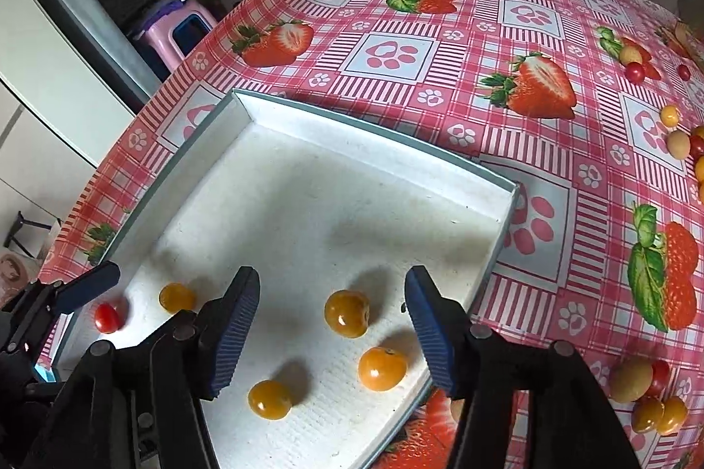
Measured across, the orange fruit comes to 0.022m.
